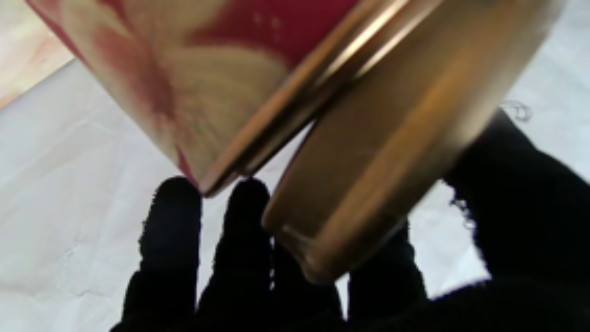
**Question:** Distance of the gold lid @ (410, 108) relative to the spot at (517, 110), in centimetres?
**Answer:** 38.0 cm

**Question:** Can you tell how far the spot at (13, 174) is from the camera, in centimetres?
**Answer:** 25.1 cm

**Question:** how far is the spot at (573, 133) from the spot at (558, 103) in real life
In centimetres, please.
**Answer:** 3.6 cm

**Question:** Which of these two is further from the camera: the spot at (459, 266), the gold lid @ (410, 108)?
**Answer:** the spot at (459, 266)

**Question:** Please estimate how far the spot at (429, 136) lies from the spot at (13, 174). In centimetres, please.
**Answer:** 30.9 cm

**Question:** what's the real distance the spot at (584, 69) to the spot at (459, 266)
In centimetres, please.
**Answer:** 28.7 cm

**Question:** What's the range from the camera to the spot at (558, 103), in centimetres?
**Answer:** 37.7 cm

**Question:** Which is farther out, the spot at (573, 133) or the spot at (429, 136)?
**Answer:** the spot at (573, 133)

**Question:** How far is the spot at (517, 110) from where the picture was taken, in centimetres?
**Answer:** 36.5 cm

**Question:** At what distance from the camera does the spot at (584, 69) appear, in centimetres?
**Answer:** 39.5 cm

